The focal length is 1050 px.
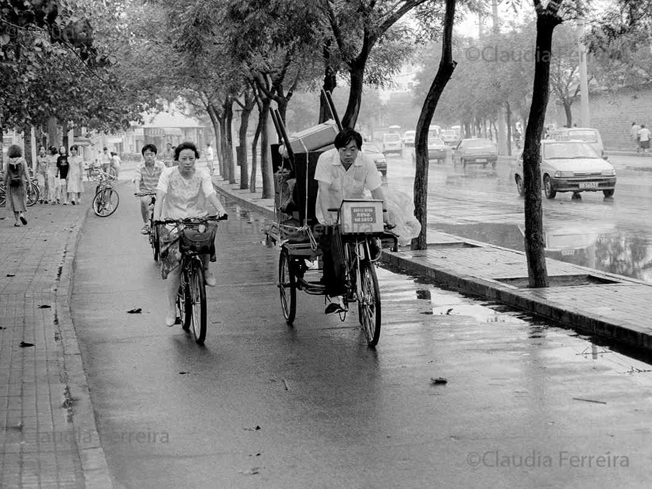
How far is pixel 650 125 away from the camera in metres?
53.9

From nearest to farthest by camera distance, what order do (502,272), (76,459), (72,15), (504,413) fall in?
(76,459)
(504,413)
(72,15)
(502,272)

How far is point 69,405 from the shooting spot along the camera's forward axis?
658 centimetres

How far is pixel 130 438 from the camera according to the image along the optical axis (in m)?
6.12

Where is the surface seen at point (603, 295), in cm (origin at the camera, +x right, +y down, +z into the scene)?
(273, 50, 1037)

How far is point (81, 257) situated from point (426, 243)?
5.80 metres

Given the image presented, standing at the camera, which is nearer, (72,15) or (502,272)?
(72,15)

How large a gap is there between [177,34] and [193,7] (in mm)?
5423

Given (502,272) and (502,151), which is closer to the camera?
(502,272)

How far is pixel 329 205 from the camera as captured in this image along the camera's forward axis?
9258 mm

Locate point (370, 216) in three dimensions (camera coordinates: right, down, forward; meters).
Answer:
(0.36, -0.23, 8.68)

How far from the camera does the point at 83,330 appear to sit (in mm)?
10099

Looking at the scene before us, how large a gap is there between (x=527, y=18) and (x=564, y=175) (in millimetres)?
27786

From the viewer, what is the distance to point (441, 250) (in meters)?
15.5

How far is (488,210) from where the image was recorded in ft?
80.6

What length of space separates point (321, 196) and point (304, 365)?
1.75 m

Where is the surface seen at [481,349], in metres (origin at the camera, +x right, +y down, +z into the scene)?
(1.25, 0.85, 8.46)

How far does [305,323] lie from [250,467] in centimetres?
466

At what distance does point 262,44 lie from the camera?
20.3m

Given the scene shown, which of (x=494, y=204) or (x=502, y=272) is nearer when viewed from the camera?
(x=502, y=272)

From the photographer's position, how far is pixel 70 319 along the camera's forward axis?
10.2 meters

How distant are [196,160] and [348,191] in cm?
152

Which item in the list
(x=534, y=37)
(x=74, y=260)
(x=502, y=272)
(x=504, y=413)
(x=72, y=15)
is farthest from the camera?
(x=534, y=37)
